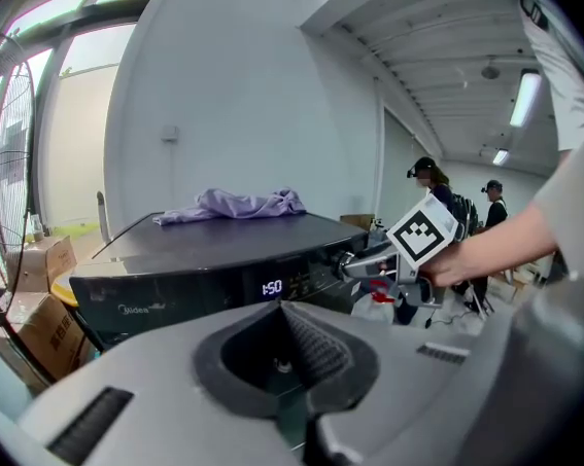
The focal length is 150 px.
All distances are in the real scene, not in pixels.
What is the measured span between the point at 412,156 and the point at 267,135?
333.1cm

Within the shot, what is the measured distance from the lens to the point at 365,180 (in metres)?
1.546

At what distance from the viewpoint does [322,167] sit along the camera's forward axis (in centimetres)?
116.7

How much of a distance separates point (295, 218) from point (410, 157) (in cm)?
345.2

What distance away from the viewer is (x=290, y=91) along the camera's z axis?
83.8 centimetres

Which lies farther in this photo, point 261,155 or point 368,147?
point 368,147

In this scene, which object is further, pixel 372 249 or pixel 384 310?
pixel 384 310

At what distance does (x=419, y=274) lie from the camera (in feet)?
0.644

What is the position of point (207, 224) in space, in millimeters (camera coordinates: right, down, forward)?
(-212, -20, 357)

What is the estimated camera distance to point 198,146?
0.673 m

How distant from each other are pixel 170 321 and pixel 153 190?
0.782 metres

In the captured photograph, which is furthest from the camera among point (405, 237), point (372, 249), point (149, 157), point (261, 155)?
point (261, 155)

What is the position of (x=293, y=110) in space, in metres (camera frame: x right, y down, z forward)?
(0.018, -0.842, 0.894)

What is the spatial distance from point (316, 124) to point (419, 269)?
121.2 centimetres

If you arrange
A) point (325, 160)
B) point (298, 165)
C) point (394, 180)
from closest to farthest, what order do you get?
1. point (298, 165)
2. point (325, 160)
3. point (394, 180)

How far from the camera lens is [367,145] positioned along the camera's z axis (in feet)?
4.707

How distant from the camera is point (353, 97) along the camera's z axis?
116.6 centimetres

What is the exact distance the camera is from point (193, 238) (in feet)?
0.869

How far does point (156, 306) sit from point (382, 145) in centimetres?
219.8

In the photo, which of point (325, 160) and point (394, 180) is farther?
point (394, 180)

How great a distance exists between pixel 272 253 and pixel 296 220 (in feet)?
0.750

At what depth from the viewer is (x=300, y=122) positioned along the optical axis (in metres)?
0.952

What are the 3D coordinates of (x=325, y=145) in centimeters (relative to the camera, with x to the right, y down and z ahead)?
(27.9, -69.7, 112.7)
